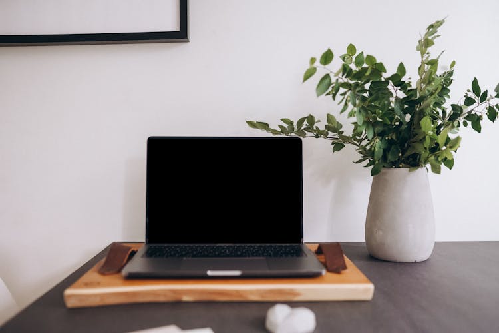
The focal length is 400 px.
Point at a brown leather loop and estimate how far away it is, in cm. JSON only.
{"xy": [116, 258], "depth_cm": 66.6}
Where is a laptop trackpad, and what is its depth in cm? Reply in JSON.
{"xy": [223, 264], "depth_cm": 65.2}
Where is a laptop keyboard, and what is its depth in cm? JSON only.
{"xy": [225, 251], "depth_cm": 72.4}
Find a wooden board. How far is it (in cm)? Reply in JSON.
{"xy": [218, 289], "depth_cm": 58.3}
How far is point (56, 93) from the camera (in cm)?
90.6
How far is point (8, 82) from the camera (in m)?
0.909
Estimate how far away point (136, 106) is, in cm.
90.4
